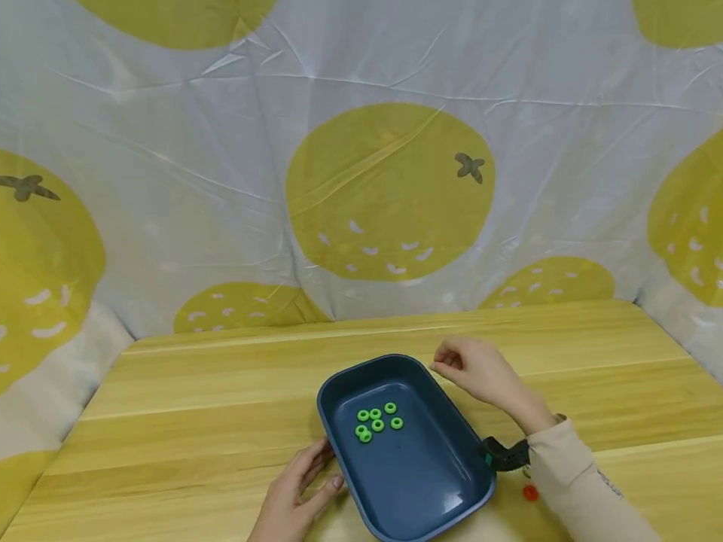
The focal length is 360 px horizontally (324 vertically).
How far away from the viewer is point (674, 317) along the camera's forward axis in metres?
0.614

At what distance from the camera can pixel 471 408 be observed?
0.511m

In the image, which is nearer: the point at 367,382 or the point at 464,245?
the point at 367,382

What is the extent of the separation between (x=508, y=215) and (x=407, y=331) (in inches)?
11.56

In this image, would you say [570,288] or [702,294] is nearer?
[702,294]

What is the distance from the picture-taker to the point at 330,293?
2.171ft

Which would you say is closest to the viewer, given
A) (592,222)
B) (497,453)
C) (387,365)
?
(497,453)

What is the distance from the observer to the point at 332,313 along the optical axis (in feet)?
2.312

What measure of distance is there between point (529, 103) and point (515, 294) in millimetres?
392

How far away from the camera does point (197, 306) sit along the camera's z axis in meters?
0.663

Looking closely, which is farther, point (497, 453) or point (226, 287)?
point (226, 287)

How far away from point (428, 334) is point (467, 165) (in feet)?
1.088

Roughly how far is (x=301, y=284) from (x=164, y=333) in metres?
0.279

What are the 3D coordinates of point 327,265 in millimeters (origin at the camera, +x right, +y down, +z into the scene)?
(-57, -10, 608)

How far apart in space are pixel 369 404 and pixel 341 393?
48mm

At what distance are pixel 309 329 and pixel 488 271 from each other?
1.198ft

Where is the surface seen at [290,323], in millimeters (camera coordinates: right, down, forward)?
(-136, 113, 710)

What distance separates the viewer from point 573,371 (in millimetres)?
524

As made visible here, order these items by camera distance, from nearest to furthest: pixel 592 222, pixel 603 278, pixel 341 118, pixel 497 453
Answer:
pixel 497 453, pixel 341 118, pixel 592 222, pixel 603 278

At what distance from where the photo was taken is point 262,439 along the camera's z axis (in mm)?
516

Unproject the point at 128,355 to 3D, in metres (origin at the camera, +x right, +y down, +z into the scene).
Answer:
(-0.399, 0.162, 0.656)

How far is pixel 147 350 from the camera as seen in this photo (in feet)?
2.180

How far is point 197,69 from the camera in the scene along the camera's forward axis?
1.357 feet
